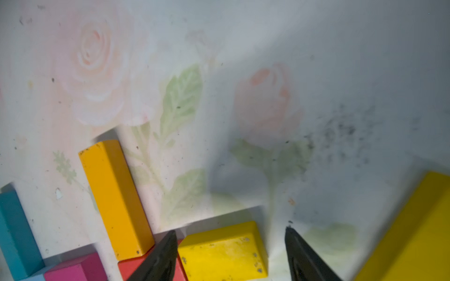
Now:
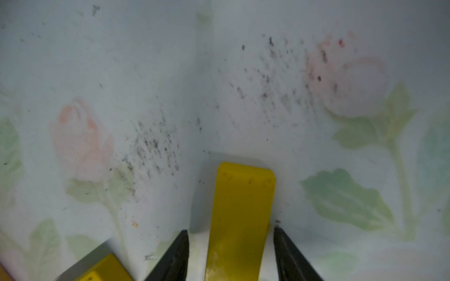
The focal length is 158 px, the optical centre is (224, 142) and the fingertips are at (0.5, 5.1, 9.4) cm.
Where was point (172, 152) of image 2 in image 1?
[367, 144]
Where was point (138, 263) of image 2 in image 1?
[277, 239]
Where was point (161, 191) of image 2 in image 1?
[336, 179]
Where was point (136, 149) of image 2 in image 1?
[326, 130]
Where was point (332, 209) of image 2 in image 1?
out of view
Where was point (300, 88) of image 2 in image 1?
out of view
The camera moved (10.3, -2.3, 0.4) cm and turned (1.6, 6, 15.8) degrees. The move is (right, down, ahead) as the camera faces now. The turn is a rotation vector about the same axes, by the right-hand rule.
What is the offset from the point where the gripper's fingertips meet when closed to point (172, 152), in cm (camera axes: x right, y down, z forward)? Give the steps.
In image 1: (367, 144)
Lens distortion: small
With the camera's turn undone = (367, 144) rotated by (-1.6, -6, -15.8) degrees = (336, 114)
Shift in x = 336 - 172 = 164 px
Pixels from centre = 336 - 224 = 112 px
Depth = (focal length * move right - pixels from centre * move ahead) / shift = (158 * 10.3 - 112 * 0.4) / 164 = (1627.4 - 44.8) / 164 = 1582.6 / 164 = 9.6 cm
Right of the camera = (x - centre x) * depth / focal length = (172 - 224) * 9.6 / 158 = -3.2 cm
Down from the camera = (y - centre y) * depth / focal length = (152 - 142) * 9.6 / 158 = 0.6 cm
Offset = (right, down, depth) - fingertips = (-3.2, 0.6, 9.6) - (0.5, 5.1, 9.4) = (-3.7, -4.5, 0.2) cm
Between the fingers? no
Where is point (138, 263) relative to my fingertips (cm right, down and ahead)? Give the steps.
In image 1: (277, 239)
Lens distortion: small
With the camera's turn undone = (277, 239) rotated by (-1.6, -6, -15.8) degrees = (284, 226)
Shift in x = 284 - 138 = 146 px
Pixels from centre = 284 - 224 = 60 px
Depth = (focal length * move right - pixels from centre * move ahead) / shift = (158 * 10.3 - 60 * 0.4) / 146 = (1627.4 - 24) / 146 = 1603.4 / 146 = 11.0 cm
Right of the camera ≈ -6.0 cm
Down from the camera ≈ 7.9 cm
Offset = (right, down, depth) - fingertips = (-6.0, 7.9, 11.0) - (0.5, 5.1, 9.4) = (-6.5, 2.8, 1.6) cm
Between the fingers? no
